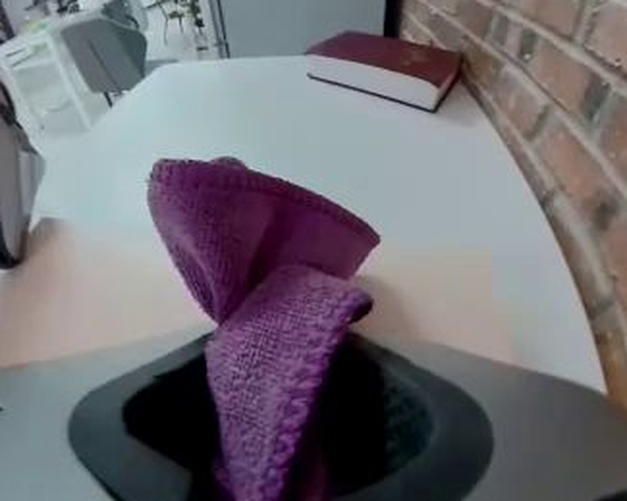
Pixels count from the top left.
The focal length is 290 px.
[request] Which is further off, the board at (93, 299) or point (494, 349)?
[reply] point (494, 349)
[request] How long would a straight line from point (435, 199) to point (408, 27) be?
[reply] ~746 millimetres
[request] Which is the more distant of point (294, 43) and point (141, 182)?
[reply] point (294, 43)
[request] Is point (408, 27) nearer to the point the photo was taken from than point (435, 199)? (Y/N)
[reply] N
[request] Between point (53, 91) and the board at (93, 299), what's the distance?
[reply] ~3679 millimetres
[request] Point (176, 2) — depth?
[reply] ~2462 millimetres
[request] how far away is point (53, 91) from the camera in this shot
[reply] ~2086 millimetres
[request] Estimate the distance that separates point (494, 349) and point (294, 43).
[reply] ~929 millimetres
